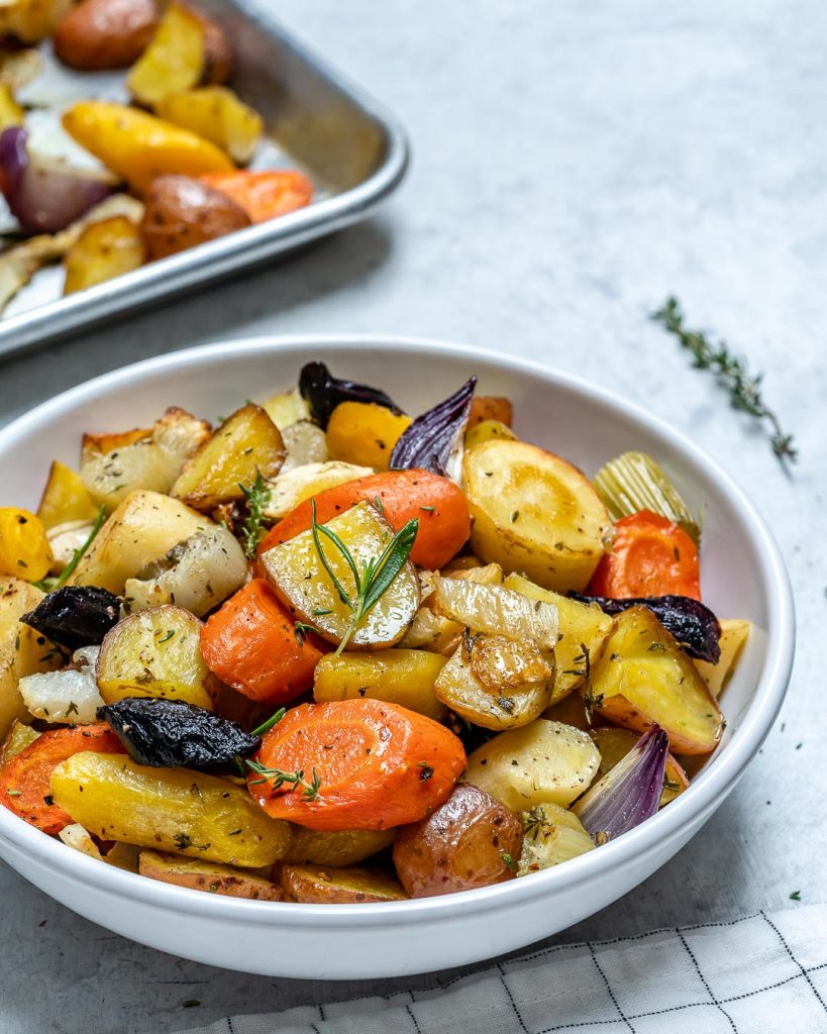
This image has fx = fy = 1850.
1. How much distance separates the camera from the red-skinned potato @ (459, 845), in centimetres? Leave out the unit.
48.7
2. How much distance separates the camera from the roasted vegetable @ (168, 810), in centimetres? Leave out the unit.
48.8
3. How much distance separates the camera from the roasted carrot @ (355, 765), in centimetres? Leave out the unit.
48.2
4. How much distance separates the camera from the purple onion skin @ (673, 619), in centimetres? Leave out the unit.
54.4
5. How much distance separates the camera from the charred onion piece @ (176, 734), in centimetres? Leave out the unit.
48.3
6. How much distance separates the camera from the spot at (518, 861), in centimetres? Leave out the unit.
49.4
